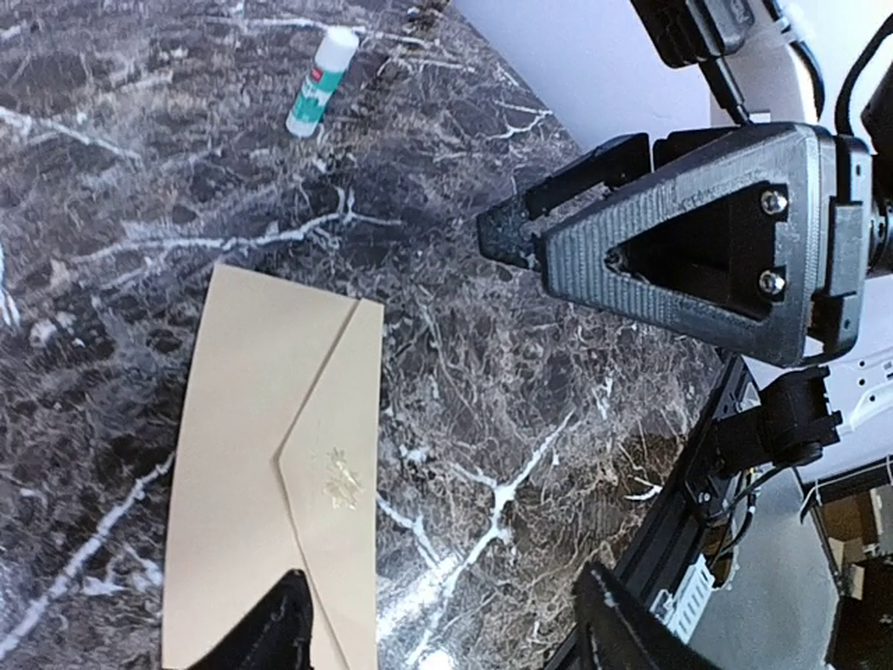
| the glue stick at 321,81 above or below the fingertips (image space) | above |
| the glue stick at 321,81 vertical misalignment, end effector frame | up by 5.1 in |
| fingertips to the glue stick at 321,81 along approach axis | 10.9 in |
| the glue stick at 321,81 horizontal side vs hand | left |
